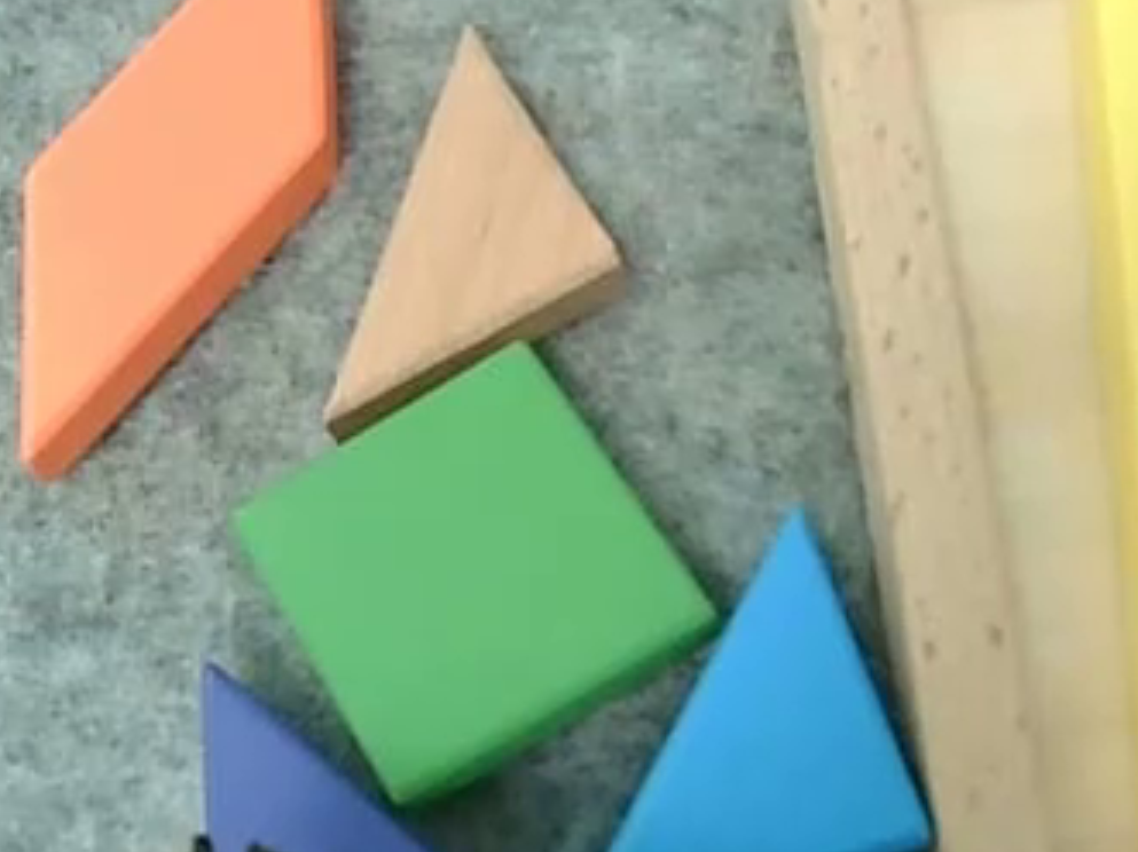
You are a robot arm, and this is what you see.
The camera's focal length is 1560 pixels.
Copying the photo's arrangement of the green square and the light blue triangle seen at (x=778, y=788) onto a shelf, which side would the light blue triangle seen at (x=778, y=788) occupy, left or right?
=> right
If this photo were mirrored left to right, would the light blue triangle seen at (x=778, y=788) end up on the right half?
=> no
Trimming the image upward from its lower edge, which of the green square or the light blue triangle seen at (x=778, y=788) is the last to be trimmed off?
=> the green square
